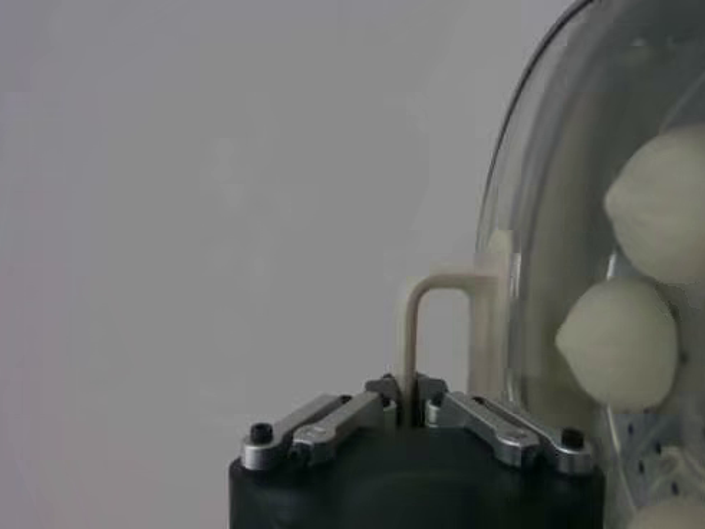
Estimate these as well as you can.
please estimate depth for the spot at (127, 52)
(in millimeters) No need to be exact. Reply in plain English.
It's 500 millimetres away.
Report the depth value at the spot at (289, 393). (in millimeters) No need to be exact. Reply in plain English.
Its depth is about 520 millimetres.
Compute the depth of the spot at (244, 229) in camera coordinates. (in millimeters) No need to be exact. Reply in plain English.
519 millimetres from the camera.
Guess how far the spot at (319, 377) is from the lens. (in millimeters) No need to be exact. Reply in plain English.
Looks like 516 millimetres.
Could you estimate how far the spot at (329, 388) is from the camera, in millimeters? No need to be exact. Reply in plain English.
Close to 515 millimetres.
what is distance of the spot at (237, 420) to the camera
(in millimeters) No need to be exact. Reply in plain English.
About 526 millimetres from the camera.
